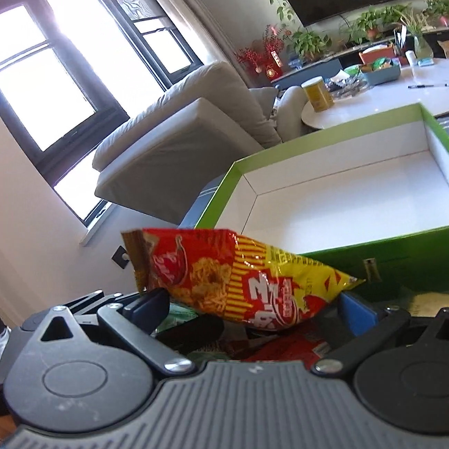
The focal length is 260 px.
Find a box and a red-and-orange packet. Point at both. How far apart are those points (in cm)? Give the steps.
Box: pixel (381, 193), depth ≈ 26.7 cm
Red-and-orange packet: pixel (237, 278), depth ≈ 12.0 cm
Gap across the image ≈ 16.6 cm
Depth gap = 26.7 - 12.0 = 14.7 cm
Total distance = sqrt(gap across the image^2 + depth gap^2) = sqrt(16.6^2 + 14.7^2) = 22.2 cm
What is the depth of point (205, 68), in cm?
53.8
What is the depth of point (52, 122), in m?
0.94
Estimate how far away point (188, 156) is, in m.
0.60
